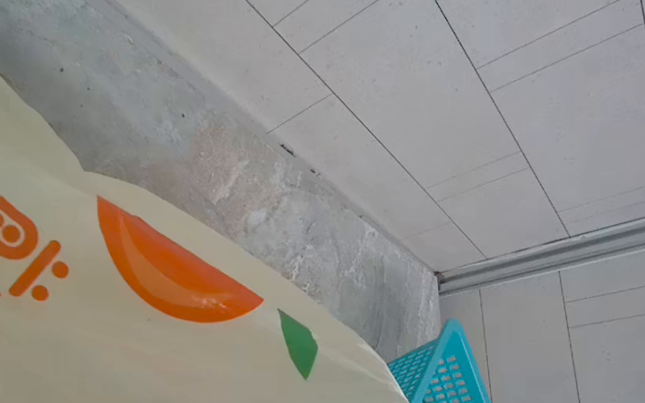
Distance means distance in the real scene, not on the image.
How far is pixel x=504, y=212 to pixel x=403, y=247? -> approx. 14.4 cm
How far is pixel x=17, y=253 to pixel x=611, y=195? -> approx. 74.0 cm
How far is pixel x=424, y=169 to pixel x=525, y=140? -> approx. 11.4 cm
